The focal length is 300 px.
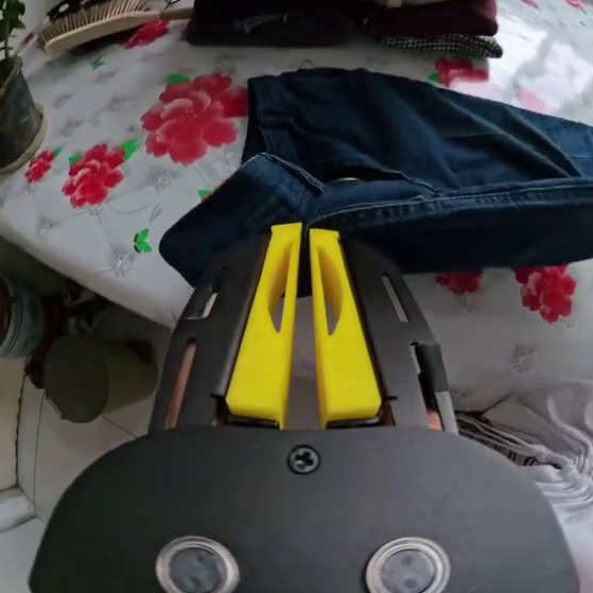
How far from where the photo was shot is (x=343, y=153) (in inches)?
14.30

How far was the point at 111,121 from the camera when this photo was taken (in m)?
0.44

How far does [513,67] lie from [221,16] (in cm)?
67.3

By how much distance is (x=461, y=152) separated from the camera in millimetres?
390

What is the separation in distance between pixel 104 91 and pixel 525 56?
1027 millimetres

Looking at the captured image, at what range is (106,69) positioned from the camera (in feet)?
1.54

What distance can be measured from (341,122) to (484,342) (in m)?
0.37

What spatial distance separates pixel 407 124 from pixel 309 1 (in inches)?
12.18

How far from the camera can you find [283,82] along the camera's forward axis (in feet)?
1.31

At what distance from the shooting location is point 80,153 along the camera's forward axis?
0.43 m

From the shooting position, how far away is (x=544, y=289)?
35.0cm

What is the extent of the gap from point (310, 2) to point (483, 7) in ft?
1.08

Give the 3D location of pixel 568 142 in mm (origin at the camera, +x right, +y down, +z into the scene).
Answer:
(568, -284, 395)

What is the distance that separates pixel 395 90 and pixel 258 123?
237mm

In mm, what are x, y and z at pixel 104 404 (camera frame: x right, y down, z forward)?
(-610, 374, 832)

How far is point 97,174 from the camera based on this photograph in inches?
16.68

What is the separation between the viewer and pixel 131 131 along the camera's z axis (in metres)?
0.43

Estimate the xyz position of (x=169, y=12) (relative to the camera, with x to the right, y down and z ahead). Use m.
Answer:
(-0.322, -0.642, 0.447)
